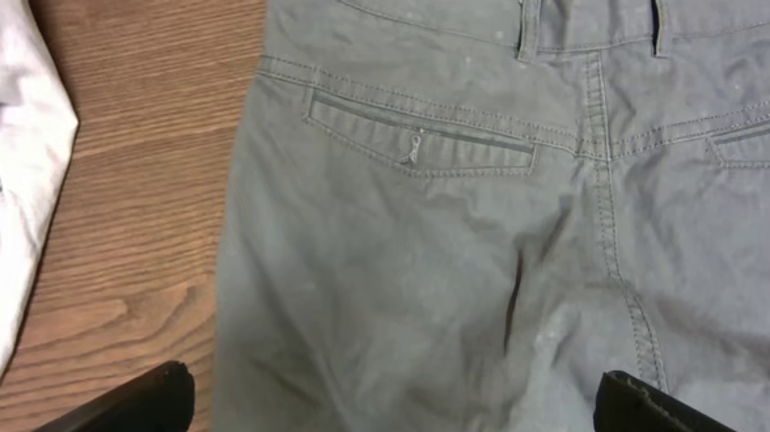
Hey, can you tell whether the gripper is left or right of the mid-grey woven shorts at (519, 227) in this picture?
Left

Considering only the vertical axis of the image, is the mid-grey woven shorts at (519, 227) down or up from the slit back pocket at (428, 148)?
Down

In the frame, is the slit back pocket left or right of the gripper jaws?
Right

